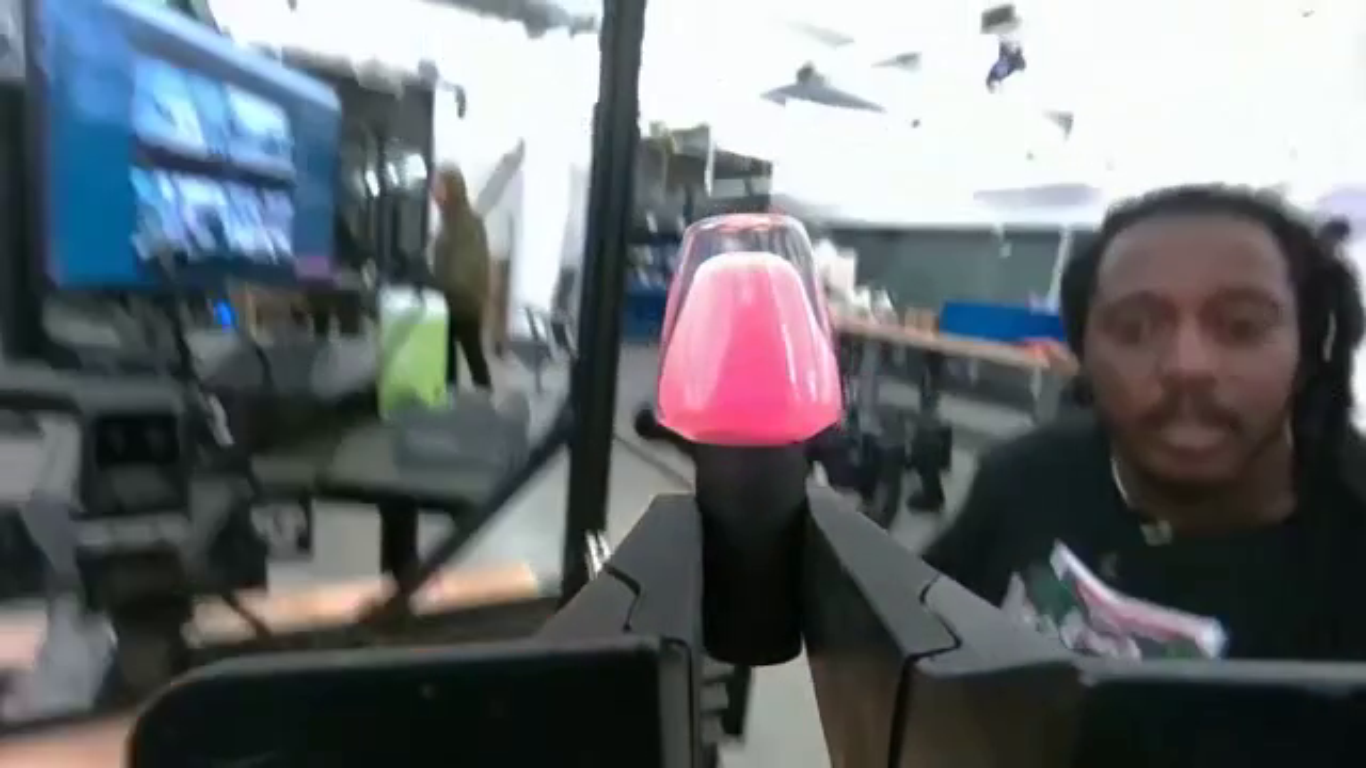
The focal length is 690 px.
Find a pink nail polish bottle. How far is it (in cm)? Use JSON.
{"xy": [748, 342], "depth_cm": 8.8}
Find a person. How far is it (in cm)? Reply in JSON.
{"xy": [1198, 472], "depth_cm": 56.5}
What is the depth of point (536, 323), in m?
4.910
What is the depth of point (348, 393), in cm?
110.5
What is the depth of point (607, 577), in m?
0.074
